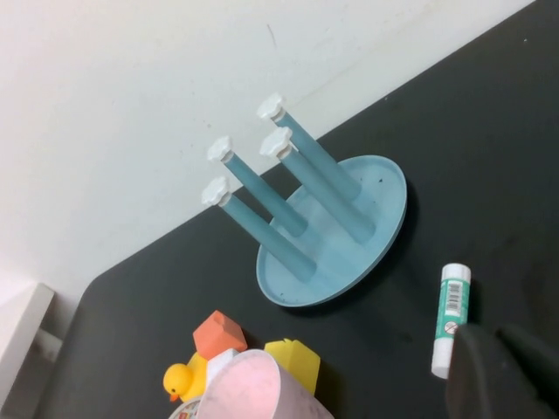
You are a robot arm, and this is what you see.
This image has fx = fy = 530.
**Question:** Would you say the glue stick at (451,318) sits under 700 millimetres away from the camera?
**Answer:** Yes.

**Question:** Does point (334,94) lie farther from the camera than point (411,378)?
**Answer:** Yes.

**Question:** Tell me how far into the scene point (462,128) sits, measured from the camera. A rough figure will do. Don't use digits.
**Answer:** Four hundred sixty-seven millimetres.

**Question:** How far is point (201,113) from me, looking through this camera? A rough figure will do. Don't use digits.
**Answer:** Six hundred thirty-nine millimetres.

